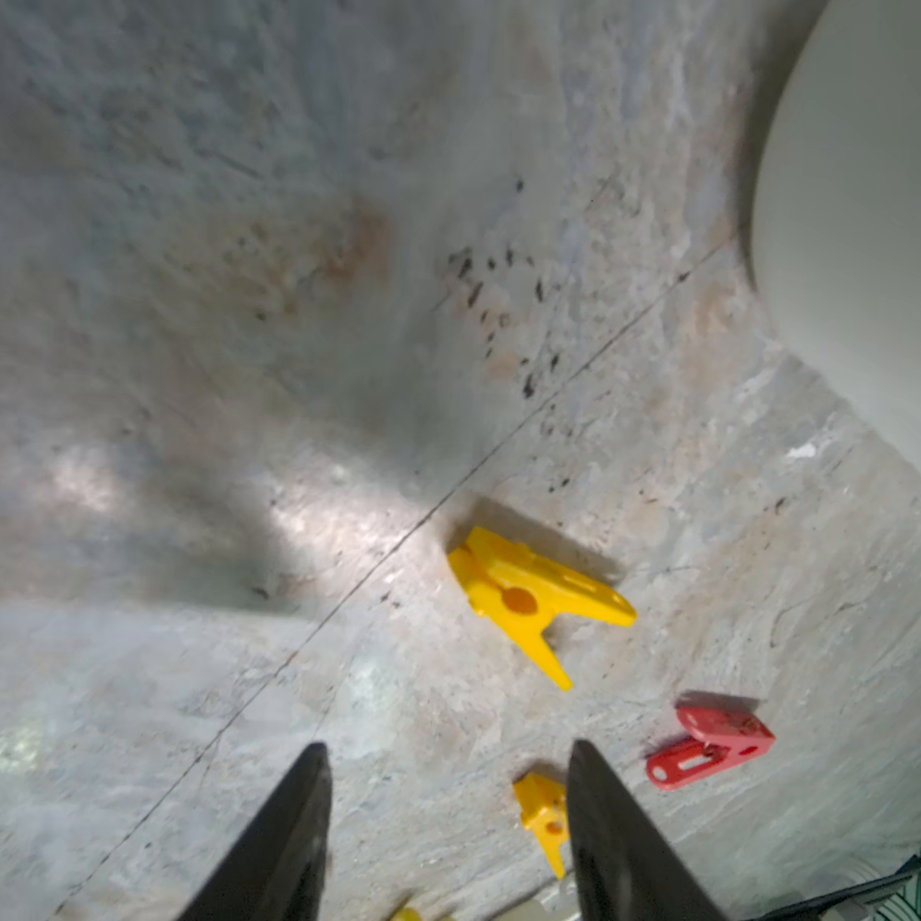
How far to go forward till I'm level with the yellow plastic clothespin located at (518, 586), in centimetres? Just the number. 3
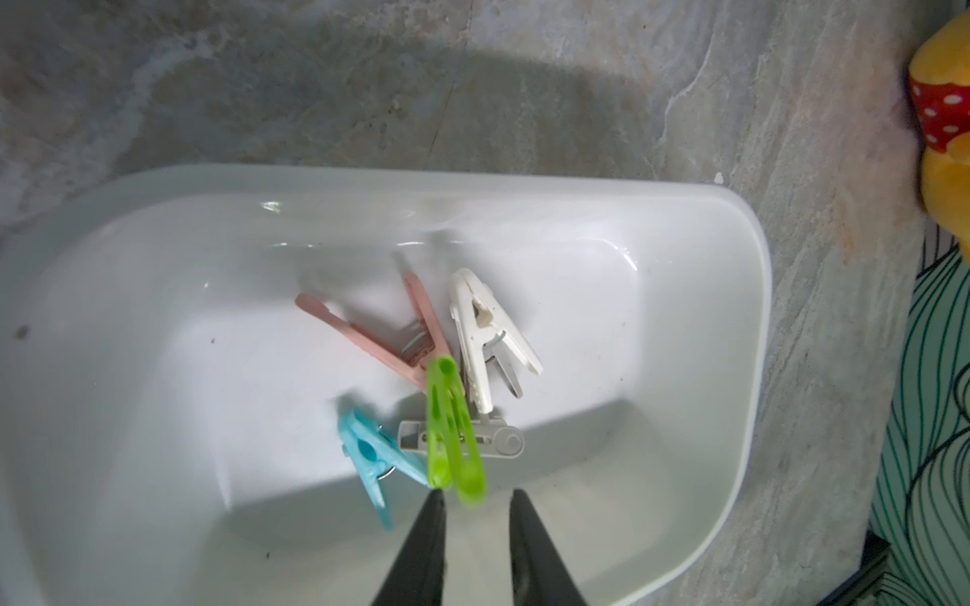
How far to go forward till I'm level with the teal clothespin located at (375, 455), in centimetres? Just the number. 5
